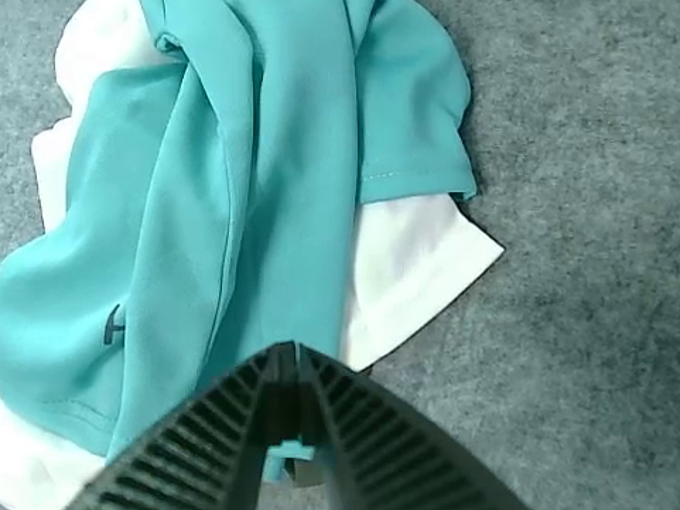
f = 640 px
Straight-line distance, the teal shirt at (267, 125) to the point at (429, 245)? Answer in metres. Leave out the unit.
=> 0.080
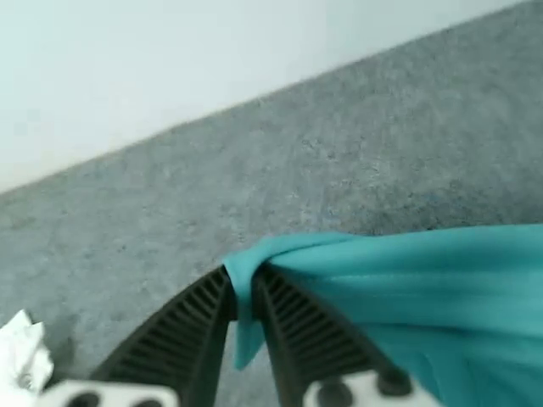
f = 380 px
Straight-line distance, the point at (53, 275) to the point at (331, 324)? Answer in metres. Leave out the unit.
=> 0.337
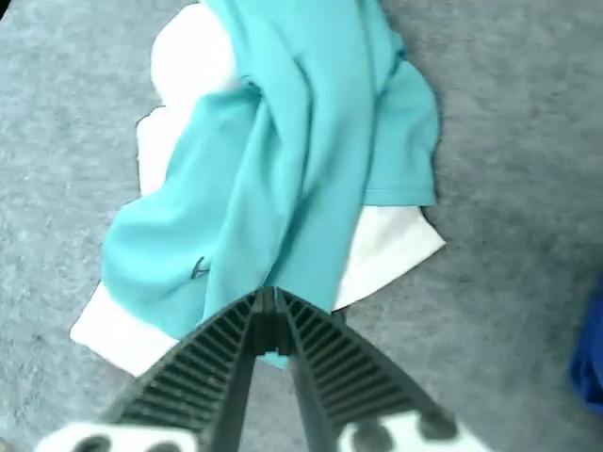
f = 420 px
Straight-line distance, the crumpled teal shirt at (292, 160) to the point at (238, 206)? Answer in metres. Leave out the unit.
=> 0.037
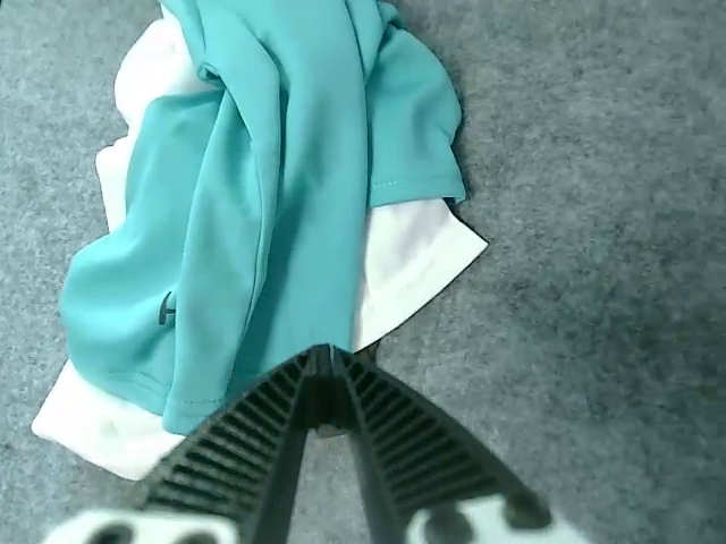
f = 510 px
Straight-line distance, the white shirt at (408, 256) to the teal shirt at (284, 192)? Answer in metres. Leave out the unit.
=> 0.069
